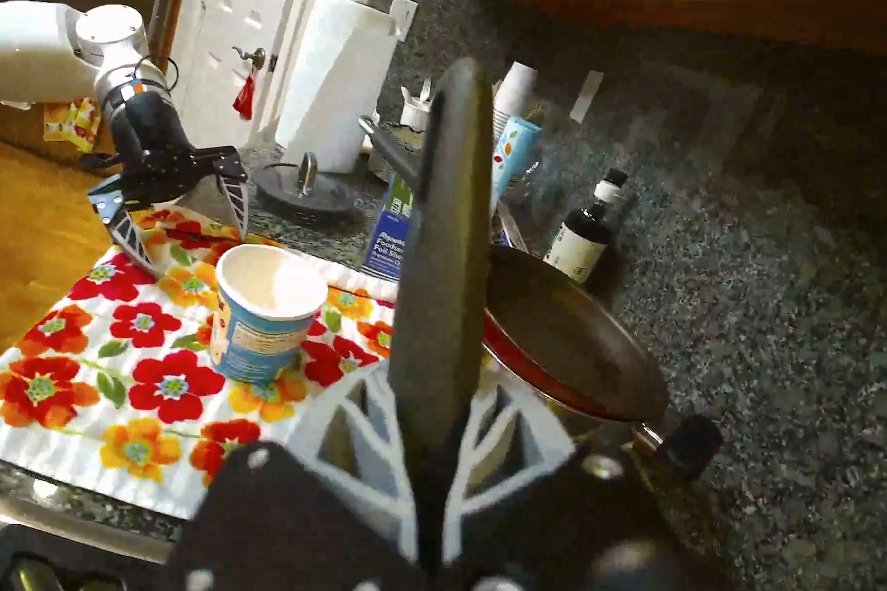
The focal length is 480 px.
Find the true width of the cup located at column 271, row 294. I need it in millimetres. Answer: ~75 mm
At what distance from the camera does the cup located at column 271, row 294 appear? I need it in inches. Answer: ~15.5 in
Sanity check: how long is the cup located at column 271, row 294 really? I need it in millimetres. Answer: ~113 mm
